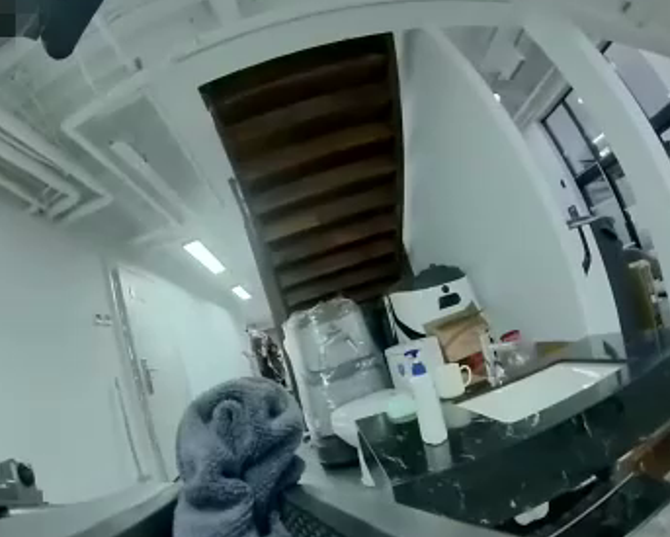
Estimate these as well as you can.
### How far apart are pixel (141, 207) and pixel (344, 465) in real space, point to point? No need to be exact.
approx 262 centimetres

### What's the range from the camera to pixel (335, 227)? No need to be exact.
274 centimetres, roughly.

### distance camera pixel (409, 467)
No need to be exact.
The depth is 49 centimetres.

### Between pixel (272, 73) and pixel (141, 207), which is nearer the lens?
Looks like pixel (272, 73).

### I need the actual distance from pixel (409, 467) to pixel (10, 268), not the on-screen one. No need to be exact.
roughly 208 centimetres

